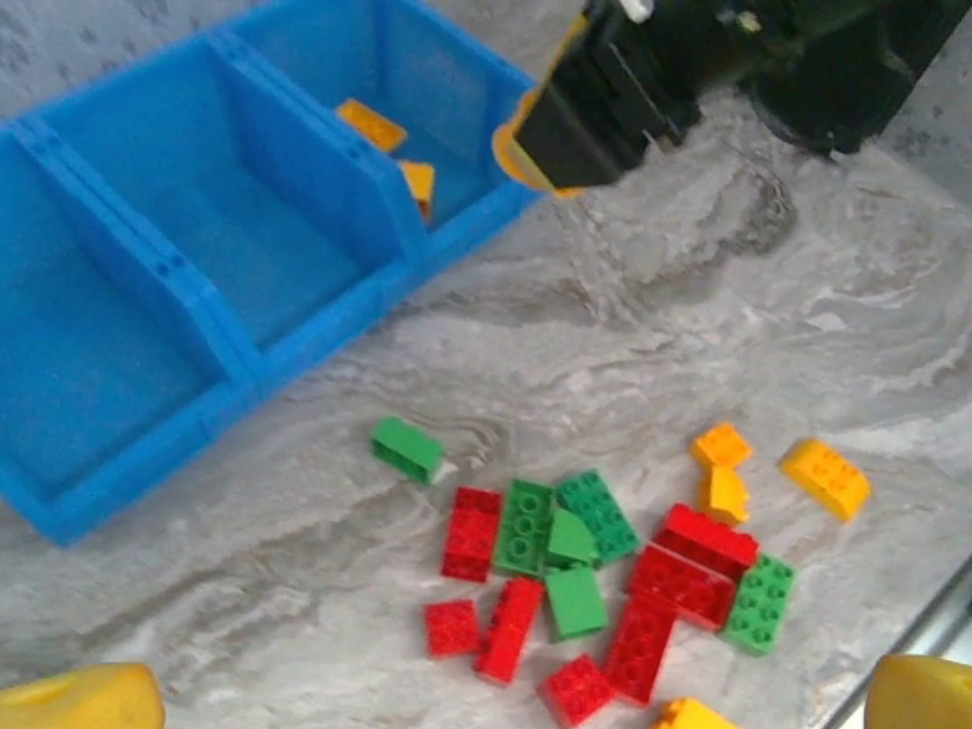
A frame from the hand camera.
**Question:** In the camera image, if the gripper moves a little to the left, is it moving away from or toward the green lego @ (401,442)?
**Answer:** toward

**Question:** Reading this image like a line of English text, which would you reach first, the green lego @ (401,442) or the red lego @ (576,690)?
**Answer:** the green lego

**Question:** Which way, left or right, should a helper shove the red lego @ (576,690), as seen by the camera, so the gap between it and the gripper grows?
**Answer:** right

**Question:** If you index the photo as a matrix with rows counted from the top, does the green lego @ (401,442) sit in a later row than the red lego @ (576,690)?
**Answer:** no

